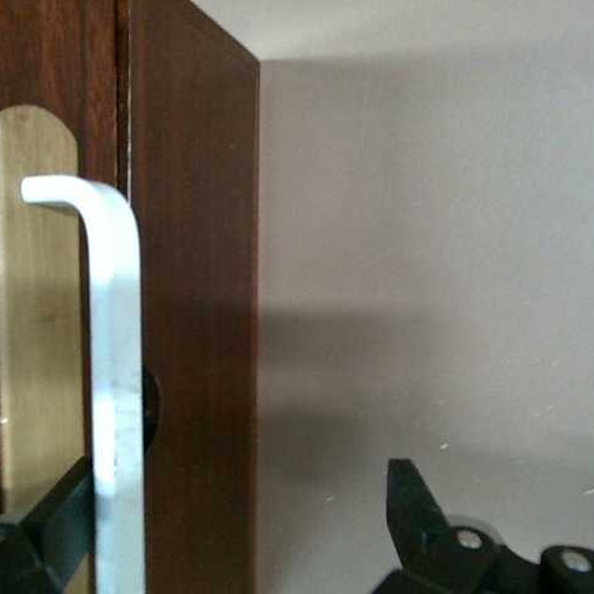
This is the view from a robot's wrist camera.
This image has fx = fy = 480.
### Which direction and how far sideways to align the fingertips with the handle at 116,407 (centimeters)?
left: 3.2 centimeters

